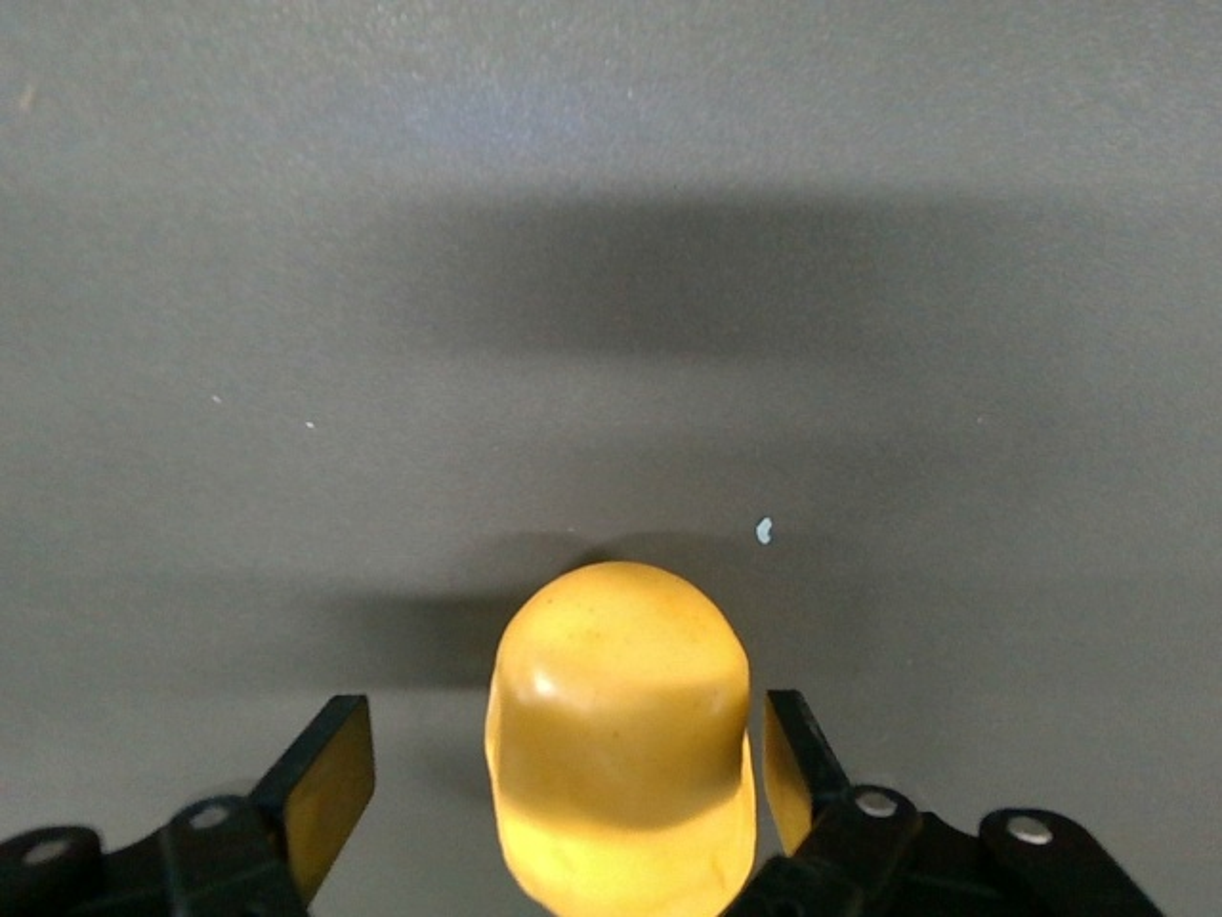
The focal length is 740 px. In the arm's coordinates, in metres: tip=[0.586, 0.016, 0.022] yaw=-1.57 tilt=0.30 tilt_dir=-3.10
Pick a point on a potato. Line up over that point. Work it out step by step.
Potato: at (619, 736)
Spot straight below the gripper: (570, 746)
Gap right in the image ≈ 0.011 m
Gap up in the image ≈ 0.021 m
Image right, in the arm's axes = (cos(yaw), sin(yaw)) = (cos(-1.57), sin(-1.57)) = (0.001, -1.000)
Image up, in the arm's axes = (-sin(yaw), cos(yaw)) = (1.000, 0.001)
Move = gap right · image right + gap up · image up = 0.011 · (0.001, -1.000) + 0.021 · (1.000, 0.001) = (0.021, -0.011) m
Goal = tip + move = (0.586, 0.016) + (0.021, -0.011) = (0.607, 0.005) m
Length of the move = √(0.021² + (-0.011)²) = 0.024 m
Lined up before moving (within 0.02 m)? 0.024 ≥ 0.02, so no
